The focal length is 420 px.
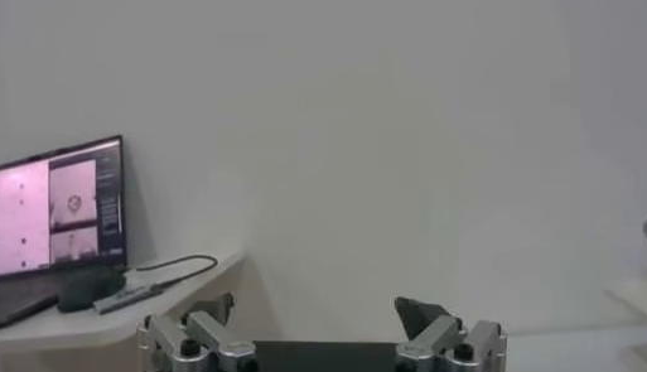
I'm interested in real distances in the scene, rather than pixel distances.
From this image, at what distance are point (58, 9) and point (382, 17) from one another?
2.301 feet

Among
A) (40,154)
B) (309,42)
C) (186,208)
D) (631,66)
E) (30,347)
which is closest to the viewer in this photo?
(30,347)

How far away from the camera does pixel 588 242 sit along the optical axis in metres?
0.642

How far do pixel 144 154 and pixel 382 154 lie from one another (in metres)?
0.477

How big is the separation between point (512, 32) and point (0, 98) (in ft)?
3.506

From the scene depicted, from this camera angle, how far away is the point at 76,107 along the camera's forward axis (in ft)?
2.853

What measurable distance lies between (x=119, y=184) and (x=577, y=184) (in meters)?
0.800

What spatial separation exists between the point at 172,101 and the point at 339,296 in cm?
49.6

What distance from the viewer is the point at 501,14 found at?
67.3cm

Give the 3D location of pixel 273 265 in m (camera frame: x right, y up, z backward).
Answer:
(-0.094, -0.146, -0.757)

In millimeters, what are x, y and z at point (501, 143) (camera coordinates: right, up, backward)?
(277, 66, -672)

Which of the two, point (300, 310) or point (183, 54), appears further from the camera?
point (183, 54)

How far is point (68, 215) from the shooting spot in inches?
32.06

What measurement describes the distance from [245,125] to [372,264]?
342mm

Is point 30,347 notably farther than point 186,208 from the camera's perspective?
No

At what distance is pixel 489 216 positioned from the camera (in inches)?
26.55

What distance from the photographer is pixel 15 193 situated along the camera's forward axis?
86.6 cm

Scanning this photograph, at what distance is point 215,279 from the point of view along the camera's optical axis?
2.567ft

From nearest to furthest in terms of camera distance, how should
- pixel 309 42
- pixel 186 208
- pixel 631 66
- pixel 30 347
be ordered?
pixel 30 347, pixel 631 66, pixel 309 42, pixel 186 208

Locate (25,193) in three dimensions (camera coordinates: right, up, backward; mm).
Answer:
(-647, -16, -859)

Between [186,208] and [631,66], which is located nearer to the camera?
[631,66]

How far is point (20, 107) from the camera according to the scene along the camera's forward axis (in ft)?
2.974

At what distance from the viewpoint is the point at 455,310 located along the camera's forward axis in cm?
68.2
